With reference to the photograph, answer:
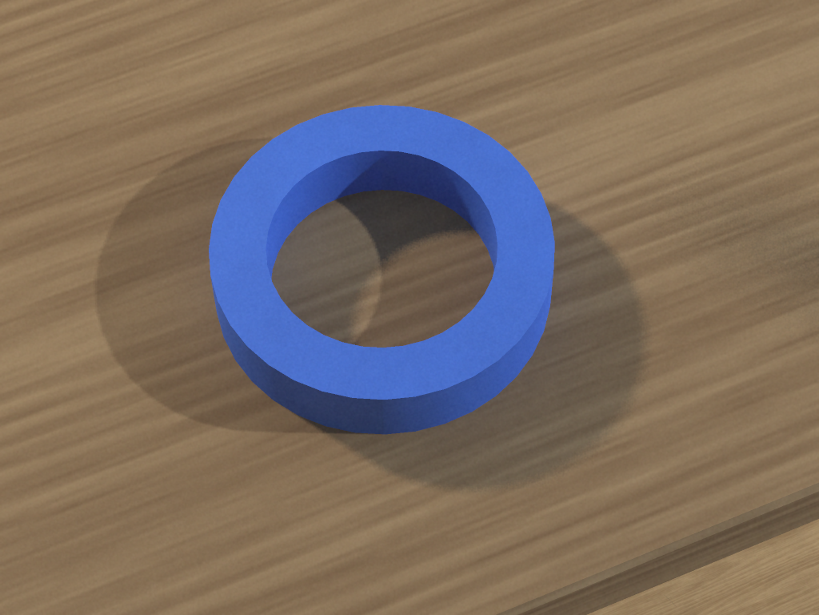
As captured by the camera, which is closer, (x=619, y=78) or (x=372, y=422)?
(x=372, y=422)

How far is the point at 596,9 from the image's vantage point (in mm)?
793

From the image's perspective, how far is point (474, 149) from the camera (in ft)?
2.405

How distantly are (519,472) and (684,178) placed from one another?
12.8 centimetres

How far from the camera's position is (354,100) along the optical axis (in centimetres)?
77.3

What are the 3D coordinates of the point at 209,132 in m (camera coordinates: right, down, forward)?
(-0.071, -0.062, 0.767)

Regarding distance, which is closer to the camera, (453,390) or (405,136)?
(453,390)

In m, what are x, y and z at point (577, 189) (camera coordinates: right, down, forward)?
(0.058, -0.041, 0.753)

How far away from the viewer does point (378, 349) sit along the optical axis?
0.694 meters

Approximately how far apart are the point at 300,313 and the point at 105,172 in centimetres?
9.0

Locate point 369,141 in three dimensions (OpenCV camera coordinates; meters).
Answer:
(-0.013, -0.056, 0.735)

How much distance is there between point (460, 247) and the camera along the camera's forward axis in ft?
2.433

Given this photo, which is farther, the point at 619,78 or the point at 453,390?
the point at 619,78

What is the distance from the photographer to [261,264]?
2.332 ft

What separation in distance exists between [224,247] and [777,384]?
0.613 ft

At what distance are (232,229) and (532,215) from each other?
9.9cm

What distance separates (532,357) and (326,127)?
4.13 inches

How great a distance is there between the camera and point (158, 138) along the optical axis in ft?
2.512

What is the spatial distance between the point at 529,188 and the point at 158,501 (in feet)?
0.525

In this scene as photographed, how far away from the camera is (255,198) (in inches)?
28.49

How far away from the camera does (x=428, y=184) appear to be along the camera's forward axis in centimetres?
74.5
